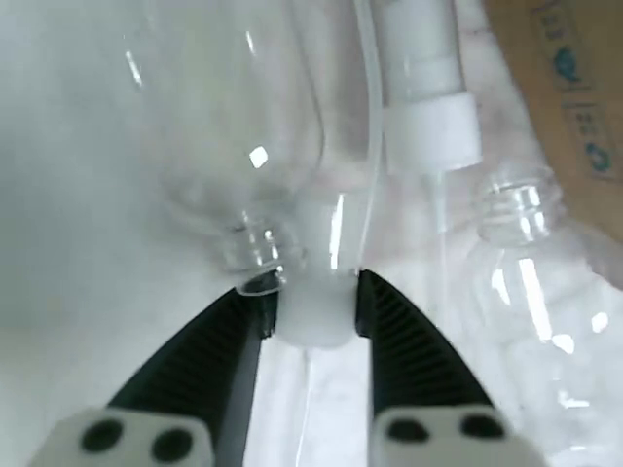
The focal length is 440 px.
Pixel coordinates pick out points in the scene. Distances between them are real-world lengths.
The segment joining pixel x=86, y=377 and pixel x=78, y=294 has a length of 0.026 metres.
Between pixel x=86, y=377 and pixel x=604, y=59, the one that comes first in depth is pixel x=604, y=59.
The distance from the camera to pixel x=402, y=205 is 0.133 metres.
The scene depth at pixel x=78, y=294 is 0.126 metres.
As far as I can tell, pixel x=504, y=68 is 0.123 metres from the camera.
